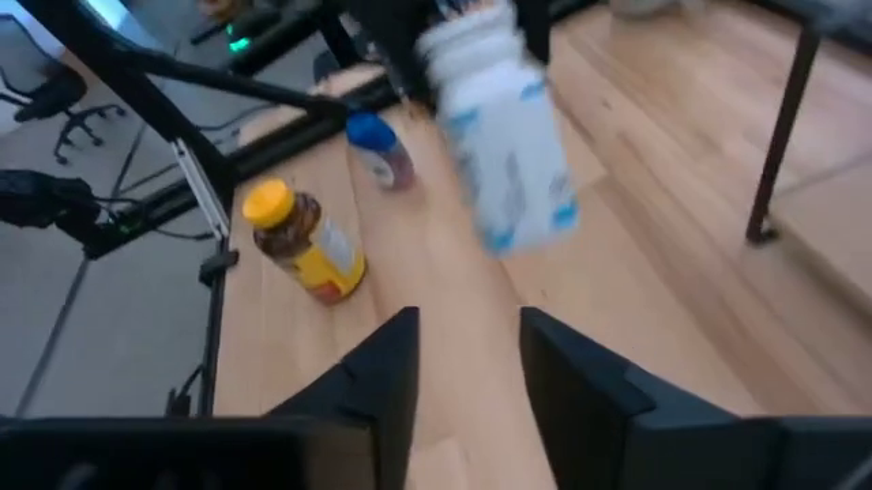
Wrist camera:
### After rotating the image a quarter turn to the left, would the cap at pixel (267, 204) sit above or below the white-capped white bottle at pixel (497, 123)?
below

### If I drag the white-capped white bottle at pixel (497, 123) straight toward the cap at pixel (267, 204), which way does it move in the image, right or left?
left

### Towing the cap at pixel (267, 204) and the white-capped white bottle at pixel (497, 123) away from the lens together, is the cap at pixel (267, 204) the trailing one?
no

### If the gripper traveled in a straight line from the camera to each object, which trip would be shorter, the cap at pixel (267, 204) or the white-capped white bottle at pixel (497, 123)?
the white-capped white bottle

